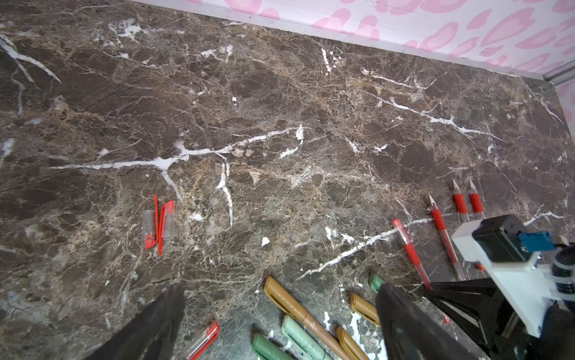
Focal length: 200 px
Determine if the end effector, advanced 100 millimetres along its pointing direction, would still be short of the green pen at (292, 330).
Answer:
No
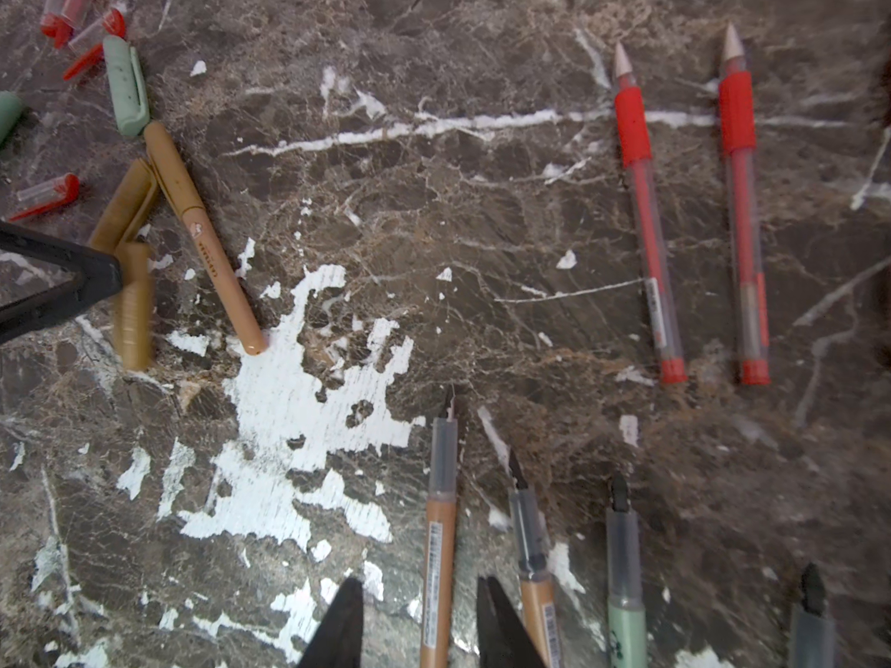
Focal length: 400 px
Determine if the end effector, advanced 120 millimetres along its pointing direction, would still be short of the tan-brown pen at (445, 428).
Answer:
No
